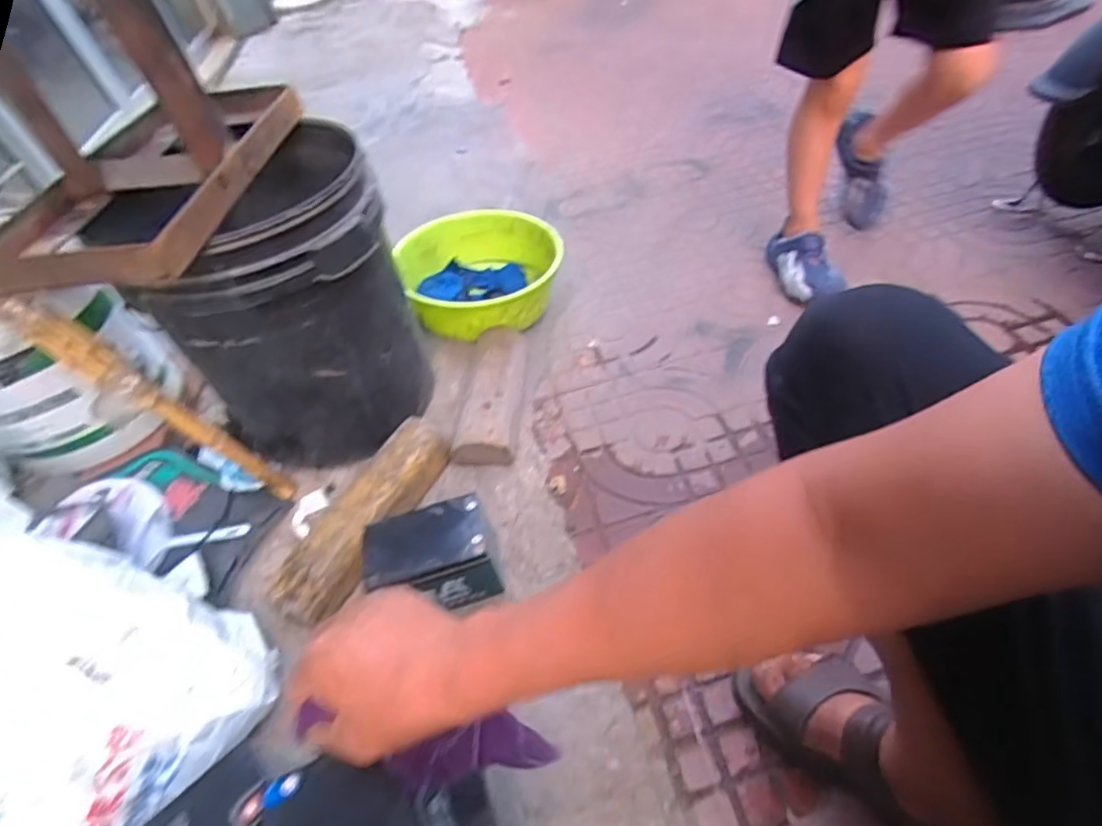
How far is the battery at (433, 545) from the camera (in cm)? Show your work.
Opposite edges: (362, 551), (498, 551)
Real size: about 17.3 cm
Size in pixels = 498 - 362 = 136 px
Focal length: about 610 px
Depth = focal length * real size / size in pixels = 610 * 17.3 / 136 = 77.6 cm
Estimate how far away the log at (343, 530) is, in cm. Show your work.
Opposite edges: (439, 431), (282, 617)
Real size: about 33.6 cm
Size in pixels = sqrt((439 - 282)^2 + (617 - 431)^2) = 243 px
Depth = focal length * real size / size in pixels = 610 * 33.6 / 243 = 84.3 cm
